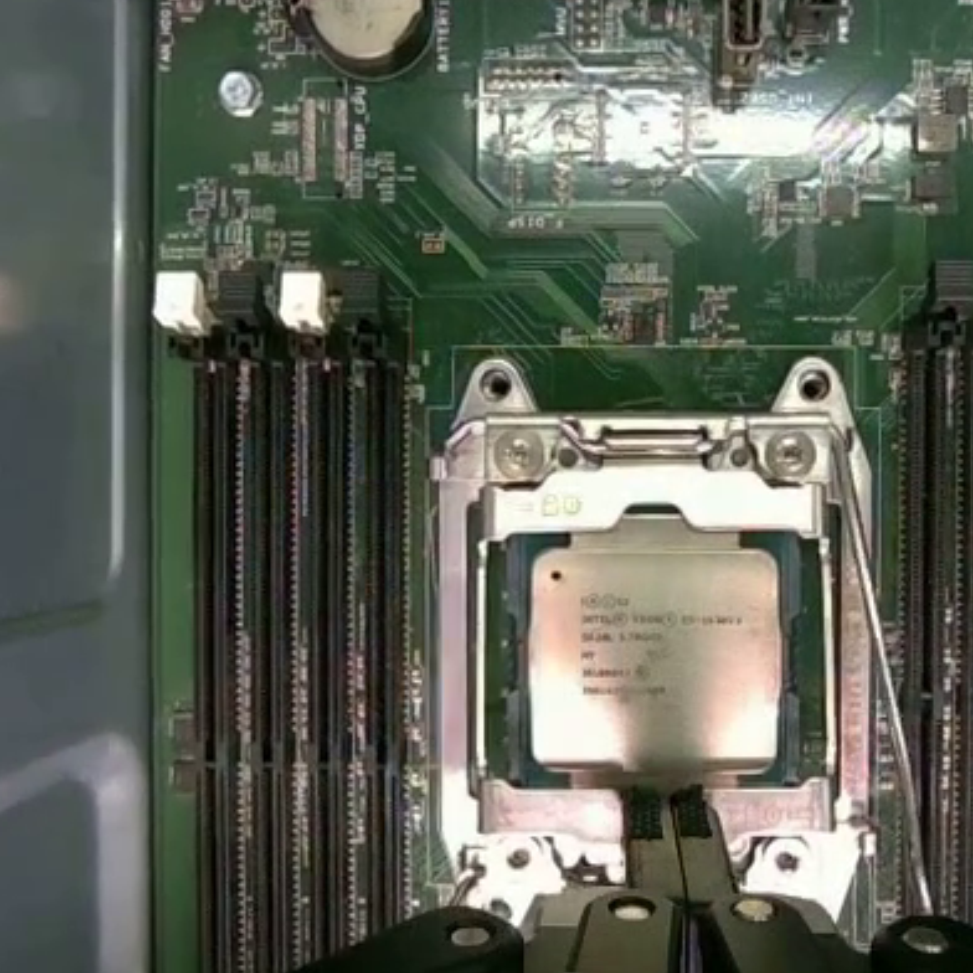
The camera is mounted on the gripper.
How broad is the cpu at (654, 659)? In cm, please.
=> My estimate is 4.3 cm.
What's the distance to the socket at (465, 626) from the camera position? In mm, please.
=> Approximately 176 mm.
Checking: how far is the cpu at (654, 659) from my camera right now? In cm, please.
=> Maybe 16.8 cm.
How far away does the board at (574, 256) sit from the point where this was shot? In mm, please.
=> Around 177 mm.
